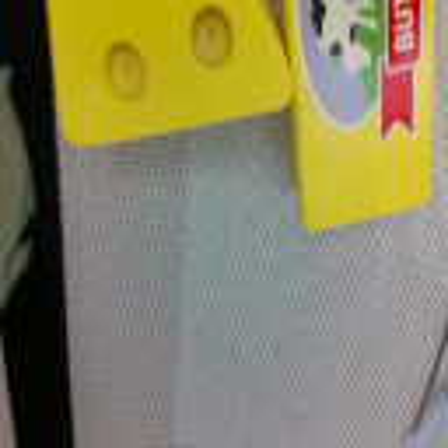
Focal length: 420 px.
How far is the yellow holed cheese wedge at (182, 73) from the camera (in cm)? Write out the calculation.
True size: about 4.6 cm
Endpoints: (54, 73), (288, 73)
Size in pixels = 288 - 54 = 234 px
Depth = focal length * true size / size in pixels = 420 * 4.6 / 234 = 8.3 cm
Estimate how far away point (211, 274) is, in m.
0.135
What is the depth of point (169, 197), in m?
0.126
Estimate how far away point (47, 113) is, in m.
0.116
